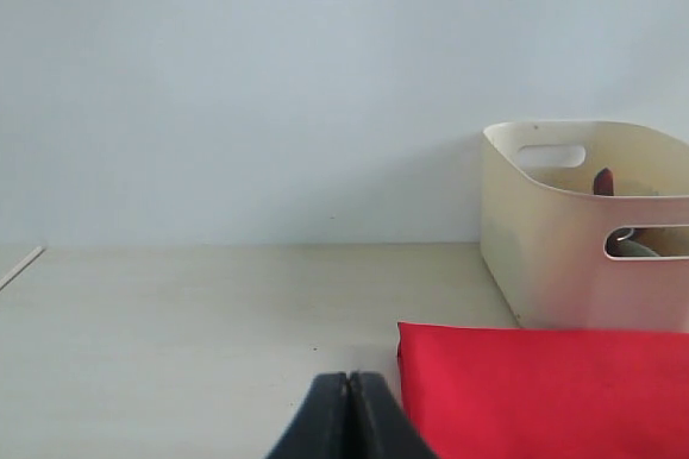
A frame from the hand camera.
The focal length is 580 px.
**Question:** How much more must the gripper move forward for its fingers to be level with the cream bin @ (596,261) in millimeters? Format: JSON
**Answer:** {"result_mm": 335}

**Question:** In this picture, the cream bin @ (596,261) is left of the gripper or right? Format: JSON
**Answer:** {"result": "right"}

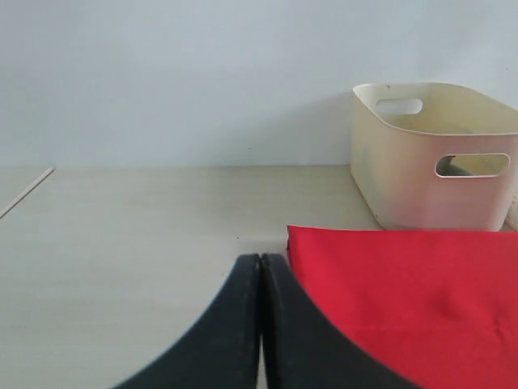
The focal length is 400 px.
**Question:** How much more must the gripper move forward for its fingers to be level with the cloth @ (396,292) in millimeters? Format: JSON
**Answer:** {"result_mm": 233}

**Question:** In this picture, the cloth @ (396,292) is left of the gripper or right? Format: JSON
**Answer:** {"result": "right"}

